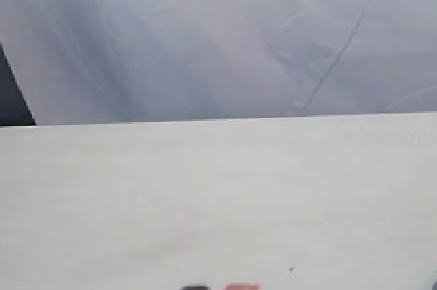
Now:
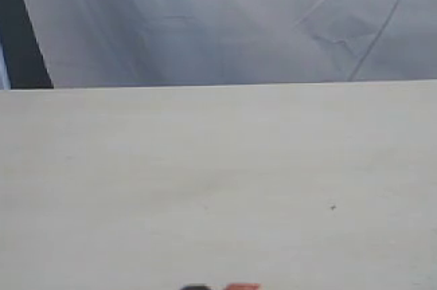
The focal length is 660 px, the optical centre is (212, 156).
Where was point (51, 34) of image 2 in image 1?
[22, 55]
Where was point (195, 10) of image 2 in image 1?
[163, 35]
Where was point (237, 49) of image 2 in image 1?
[204, 71]
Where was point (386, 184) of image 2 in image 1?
[339, 241]
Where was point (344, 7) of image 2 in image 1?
[306, 33]
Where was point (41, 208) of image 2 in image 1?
[26, 275]
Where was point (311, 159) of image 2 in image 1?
[272, 212]
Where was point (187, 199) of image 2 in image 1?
[160, 261]
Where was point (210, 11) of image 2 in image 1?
[177, 37]
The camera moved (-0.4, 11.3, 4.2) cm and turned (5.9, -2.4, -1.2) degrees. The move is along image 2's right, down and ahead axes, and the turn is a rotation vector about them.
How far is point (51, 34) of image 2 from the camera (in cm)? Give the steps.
Same point in image 1: (22, 55)
Lens distortion: small
Without the rotation = (22, 55) rotated by (-5.9, 2.4, 1.2) degrees = (55, 121)
Parallax in y = 121 - 34 = 87 px
Pixels from centre = 121 - 156 = -35 px
Depth = (focal length * move down - pixels from centre * move ahead) / parallax = (660 * 11.3 - (-35) * 4.2) / 87 = (7458 - (-147)) / 87 = 7605 / 87 = 87.4 cm
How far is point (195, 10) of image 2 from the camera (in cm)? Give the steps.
Same point in image 1: (163, 35)
Lens distortion: small
Without the rotation = (163, 35) rotated by (-5.9, 2.4, 1.2) degrees = (193, 104)
Parallax in y = 104 - 10 = 94 px
Pixels from centre = 104 - 156 = -52 px
Depth = (focal length * move down - pixels from centre * move ahead) / parallax = (660 * 11.3 - (-52) * 4.2) / 94 = (7458 - (-218.4)) / 94 = 7676.4 / 94 = 81.7 cm
